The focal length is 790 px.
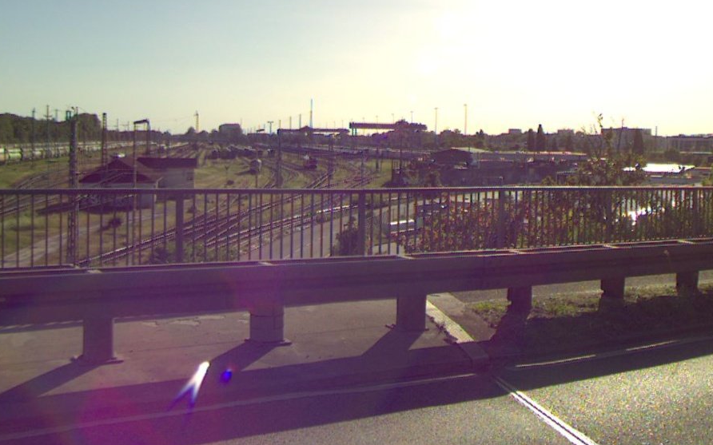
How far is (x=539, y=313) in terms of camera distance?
7.30m

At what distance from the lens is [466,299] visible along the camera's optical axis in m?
7.85

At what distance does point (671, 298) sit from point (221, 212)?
486 cm

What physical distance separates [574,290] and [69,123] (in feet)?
160

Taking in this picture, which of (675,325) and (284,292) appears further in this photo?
(675,325)

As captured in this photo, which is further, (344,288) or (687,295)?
(687,295)

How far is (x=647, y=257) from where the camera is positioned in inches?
325

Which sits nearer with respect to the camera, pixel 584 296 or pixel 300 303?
pixel 300 303

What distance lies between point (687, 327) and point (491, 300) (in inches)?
76.4

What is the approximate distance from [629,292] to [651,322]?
550mm

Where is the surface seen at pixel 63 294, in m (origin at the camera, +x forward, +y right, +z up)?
(5.26, -1.94, -0.45)

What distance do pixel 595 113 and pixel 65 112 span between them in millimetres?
38387

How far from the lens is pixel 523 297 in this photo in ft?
25.3

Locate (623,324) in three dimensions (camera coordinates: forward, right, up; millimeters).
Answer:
(7495, 2514, -920)

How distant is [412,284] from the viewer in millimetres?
6686

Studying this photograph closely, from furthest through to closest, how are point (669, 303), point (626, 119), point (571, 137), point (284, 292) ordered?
point (571, 137) → point (626, 119) → point (669, 303) → point (284, 292)

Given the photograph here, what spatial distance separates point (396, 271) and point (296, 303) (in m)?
1.30

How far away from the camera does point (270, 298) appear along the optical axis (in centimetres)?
612

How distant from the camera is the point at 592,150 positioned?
21.4 meters

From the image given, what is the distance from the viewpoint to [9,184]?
7.71 meters

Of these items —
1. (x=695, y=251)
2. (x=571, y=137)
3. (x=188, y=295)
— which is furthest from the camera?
(x=571, y=137)

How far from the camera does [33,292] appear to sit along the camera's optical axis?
5.18m

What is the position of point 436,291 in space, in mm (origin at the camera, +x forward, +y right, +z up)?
(8257, 836, -680)
